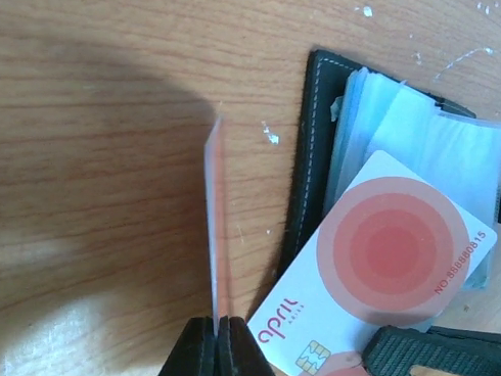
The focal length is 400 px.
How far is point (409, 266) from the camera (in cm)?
14.0
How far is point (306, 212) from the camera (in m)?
0.148
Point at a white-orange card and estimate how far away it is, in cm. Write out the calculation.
Pixel: (394, 250)
Edge pixels: (308, 241), (426, 329)
Apparent span = sqrt((426 - 308)**2 + (329 - 241)**2) = 147 px
Actual span ~ 5.3 cm
Distance from the camera = focal length * actual span / apparent span = 400 * 5.3 / 147 = 14.4 cm
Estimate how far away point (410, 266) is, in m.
0.140
